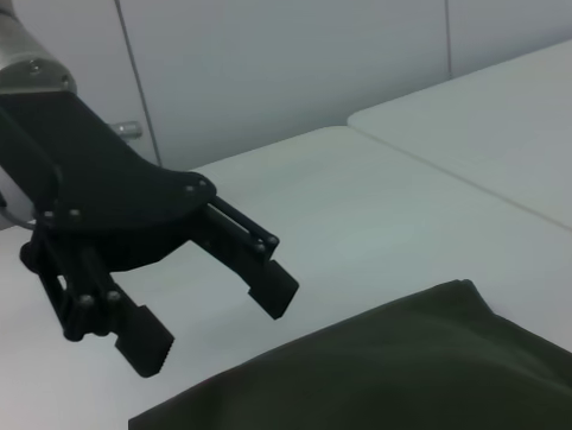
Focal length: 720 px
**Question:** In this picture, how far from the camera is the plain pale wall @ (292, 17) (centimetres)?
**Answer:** Roughly 83.3 cm

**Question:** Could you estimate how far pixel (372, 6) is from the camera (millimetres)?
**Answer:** Roughly 861 mm

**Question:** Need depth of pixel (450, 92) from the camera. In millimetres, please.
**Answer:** Roughly 868 mm

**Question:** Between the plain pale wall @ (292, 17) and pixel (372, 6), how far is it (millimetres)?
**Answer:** Roughly 102 mm

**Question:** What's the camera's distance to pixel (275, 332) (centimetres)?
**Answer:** Roughly 48.2 cm

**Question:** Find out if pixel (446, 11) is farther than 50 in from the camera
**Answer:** No

